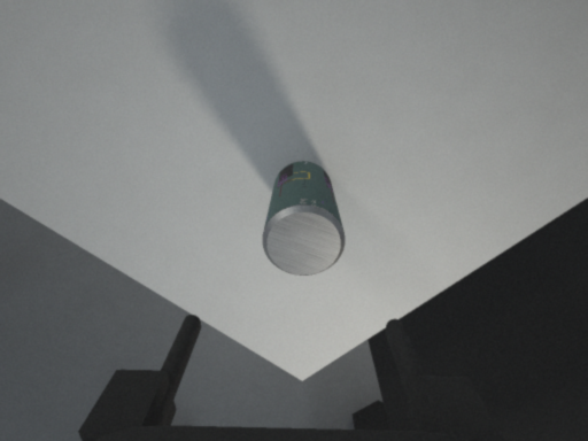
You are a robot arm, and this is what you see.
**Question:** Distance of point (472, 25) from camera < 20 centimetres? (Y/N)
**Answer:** N

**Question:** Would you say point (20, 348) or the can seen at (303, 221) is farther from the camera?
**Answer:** point (20, 348)

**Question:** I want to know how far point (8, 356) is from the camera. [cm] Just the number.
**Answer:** 158.2

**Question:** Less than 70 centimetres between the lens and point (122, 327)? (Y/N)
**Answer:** N

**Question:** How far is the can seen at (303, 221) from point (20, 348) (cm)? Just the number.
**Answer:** 209.9

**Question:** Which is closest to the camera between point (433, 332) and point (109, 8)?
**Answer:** point (109, 8)

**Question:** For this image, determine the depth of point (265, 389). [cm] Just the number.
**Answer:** 167.5

